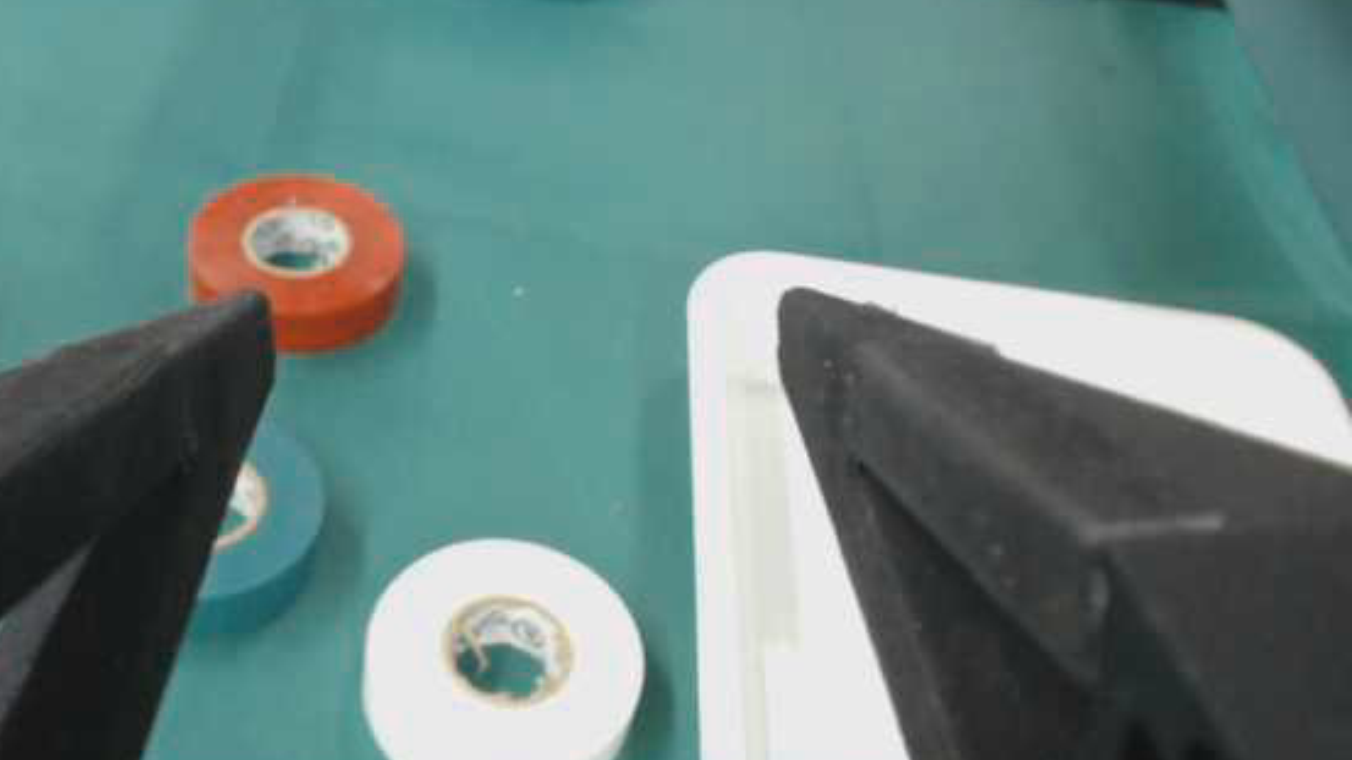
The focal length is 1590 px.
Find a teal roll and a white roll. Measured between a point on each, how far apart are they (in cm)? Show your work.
Teal roll: pixel (257, 573), depth ≈ 42.9 cm
White roll: pixel (502, 651), depth ≈ 42.7 cm
Offset across the image ≈ 6.9 cm
Depth offset = 42.9 - 42.7 = 0.2 cm
Total distance = √(offset across the image² + depth offset²) = √(6.9² + 0.2²) = 6.9 cm
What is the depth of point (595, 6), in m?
0.70
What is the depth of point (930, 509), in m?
0.12
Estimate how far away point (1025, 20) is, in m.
0.75
